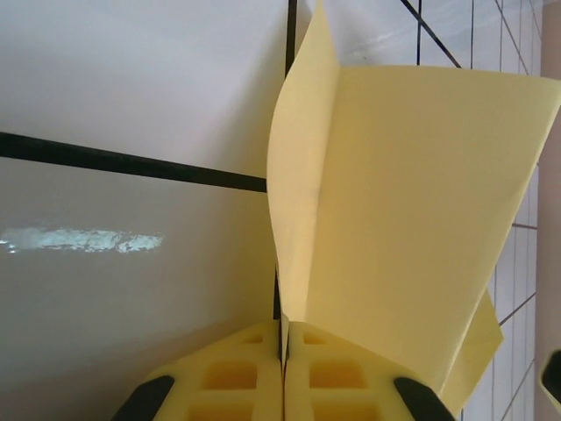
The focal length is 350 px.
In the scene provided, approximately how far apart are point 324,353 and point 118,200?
5.3 centimetres

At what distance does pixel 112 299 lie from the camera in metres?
0.07

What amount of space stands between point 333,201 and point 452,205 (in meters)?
0.04

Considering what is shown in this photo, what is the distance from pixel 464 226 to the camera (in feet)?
0.33

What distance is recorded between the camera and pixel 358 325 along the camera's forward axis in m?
0.11

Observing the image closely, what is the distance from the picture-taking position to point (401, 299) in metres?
0.11

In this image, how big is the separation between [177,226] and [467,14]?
0.893ft

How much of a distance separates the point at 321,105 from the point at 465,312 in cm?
7.6

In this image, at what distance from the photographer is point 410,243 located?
0.11 m

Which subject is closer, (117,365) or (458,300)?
(117,365)

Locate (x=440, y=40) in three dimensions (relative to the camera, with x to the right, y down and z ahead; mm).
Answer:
(96, -102, 205)

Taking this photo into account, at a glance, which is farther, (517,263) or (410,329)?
(517,263)

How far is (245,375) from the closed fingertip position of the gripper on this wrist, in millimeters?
23

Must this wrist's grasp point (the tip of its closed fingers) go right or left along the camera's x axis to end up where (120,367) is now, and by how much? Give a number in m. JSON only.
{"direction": "left", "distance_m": 0.033}

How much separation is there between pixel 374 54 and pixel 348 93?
4.4 centimetres

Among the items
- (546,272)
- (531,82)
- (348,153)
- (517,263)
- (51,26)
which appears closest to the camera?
(51,26)

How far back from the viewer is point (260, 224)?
9.8 cm

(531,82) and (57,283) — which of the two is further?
(531,82)

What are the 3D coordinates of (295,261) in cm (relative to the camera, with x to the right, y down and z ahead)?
(0.5, 1.5, 10.7)

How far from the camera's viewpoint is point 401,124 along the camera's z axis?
105mm

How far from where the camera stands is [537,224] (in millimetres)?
555

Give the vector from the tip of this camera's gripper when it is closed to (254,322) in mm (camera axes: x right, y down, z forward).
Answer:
(-8, -4, 3)

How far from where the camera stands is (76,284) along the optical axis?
6.4 cm

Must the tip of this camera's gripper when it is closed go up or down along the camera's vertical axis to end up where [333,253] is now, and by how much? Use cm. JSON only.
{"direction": "up", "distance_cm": 2.1}

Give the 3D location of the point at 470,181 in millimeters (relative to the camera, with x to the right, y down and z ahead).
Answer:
(55, -9, 98)

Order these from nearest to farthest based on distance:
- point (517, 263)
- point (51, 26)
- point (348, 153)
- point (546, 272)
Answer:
point (51, 26), point (348, 153), point (517, 263), point (546, 272)

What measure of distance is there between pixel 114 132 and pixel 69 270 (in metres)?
0.03
